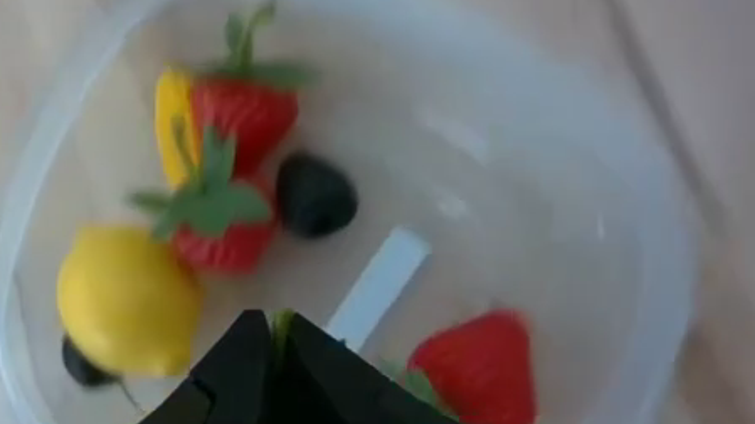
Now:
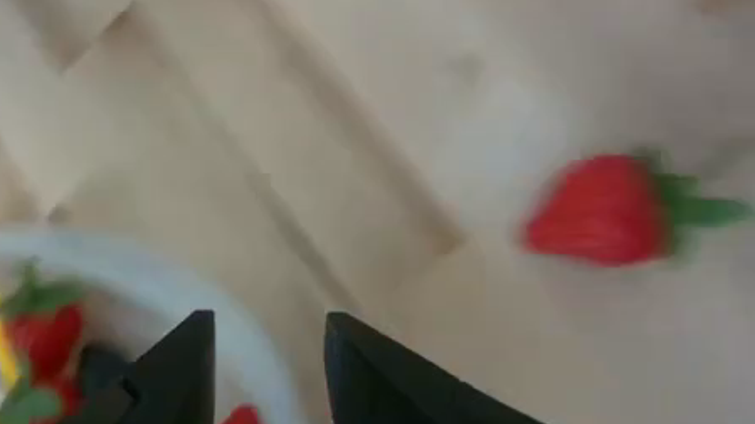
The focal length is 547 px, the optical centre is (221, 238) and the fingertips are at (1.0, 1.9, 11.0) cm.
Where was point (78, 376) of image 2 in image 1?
[279, 190]
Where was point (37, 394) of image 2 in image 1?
[238, 193]
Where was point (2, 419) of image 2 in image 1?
[179, 216]
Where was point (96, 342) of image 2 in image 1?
[304, 155]
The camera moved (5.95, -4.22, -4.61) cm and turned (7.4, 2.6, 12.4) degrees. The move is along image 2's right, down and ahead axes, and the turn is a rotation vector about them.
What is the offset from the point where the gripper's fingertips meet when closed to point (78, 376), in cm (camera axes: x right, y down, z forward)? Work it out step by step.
Same point in image 1: (279, 190)
Lens distortion: small
Without the rotation = (279, 190) rotated by (-7.4, -2.6, -12.4) degrees = (250, 252)
Shift in x = 250 − 78 = 172 px
Pixels from centre = 250 − 221 = 29 px
Depth = (focal length × move right − pixels from centre × move ahead) ÷ shift = (547 × 5.95 − 29 × (-4.61)) ÷ 172 = (3254.65 − (-133.69)) ÷ 172 = 3388.34 ÷ 172 = 19.7 cm
Right of the camera = (x − centre x) × depth ÷ focal length = (78 − 221) × 19.7 ÷ 547 = -5.2 cm
Down from the camera = (y − centre y) × depth ÷ focal length = (376 − 238) × 19.7 ÷ 547 = 5.0 cm
From the fingertips = (right, down, depth) − fingertips = (-5.2, 5.0, 19.7) − (1.0, 1.9, 11.0) = (-6.2, 3.1, 8.7) cm
Between the fingers? no
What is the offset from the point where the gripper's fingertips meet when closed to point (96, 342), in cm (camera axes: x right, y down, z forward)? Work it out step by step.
Same point in image 1: (304, 155)
Lens distortion: small
Without the rotation = (304, 155) rotated by (-7.4, -2.6, -12.4) degrees = (266, 213)
Shift in x = 266 − 96 = 170 px
Pixels from centre = 266 − 221 = 45 px
Depth = (focal length × move right − pixels from centre × move ahead) ÷ shift = (547 × 5.95 − 45 × (-4.61)) ÷ 170 = (3254.65 − (-207.45)) ÷ 170 = 3462.1 ÷ 170 = 20.4 cm
Right of the camera = (x − centre x) × depth ÷ focal length = (96 − 221) × 20.4 ÷ 547 = -4.7 cm
Down from the camera = (y − centre y) × depth ÷ focal length = (342 − 238) × 20.4 ÷ 547 = 3.9 cm
From the fingertips = (right, down, depth) − fingertips = (-4.7, 3.9, 20.4) − (1.0, 1.9, 11.0) = (-5.7, 2.0, 9.4) cm
Between the fingers? no
